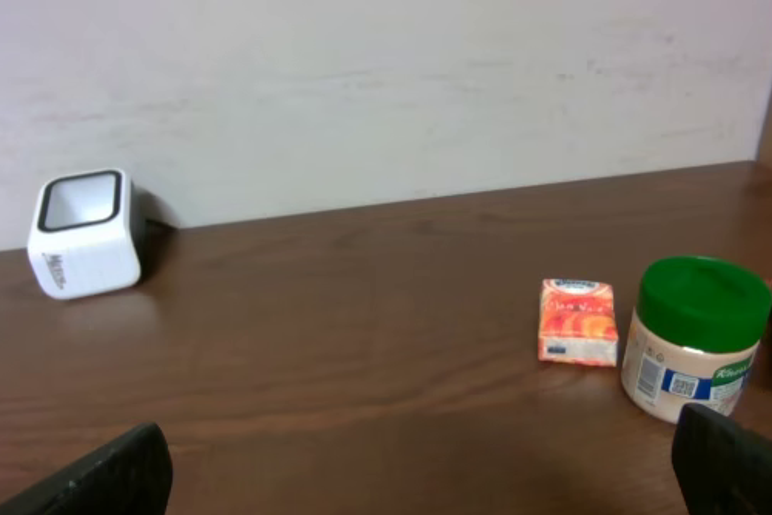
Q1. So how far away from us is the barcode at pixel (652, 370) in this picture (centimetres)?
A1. 29.3 cm.

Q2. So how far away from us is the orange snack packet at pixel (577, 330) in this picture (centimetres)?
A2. 34.2 cm.

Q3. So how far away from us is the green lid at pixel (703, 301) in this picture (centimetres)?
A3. 27.1 cm.

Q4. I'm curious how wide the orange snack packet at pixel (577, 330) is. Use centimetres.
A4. 5.0 cm.

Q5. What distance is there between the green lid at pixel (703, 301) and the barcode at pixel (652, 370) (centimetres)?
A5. 5.0 cm.

